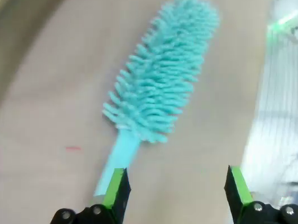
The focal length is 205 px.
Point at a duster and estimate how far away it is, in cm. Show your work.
Position in the image: (160, 73)
Opposite edges: (115, 78), (180, 113)
Span in the image = sqrt((180 - 115)^2 + (113 - 78)^2) = 74 px
Physical span: about 12.0 cm
Distance = focal length * physical span / span in the image = 205 * 12.0 / 74 = 33.2 cm
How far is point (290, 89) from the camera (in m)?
0.652
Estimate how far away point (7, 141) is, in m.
0.246
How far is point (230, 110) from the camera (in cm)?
38.2
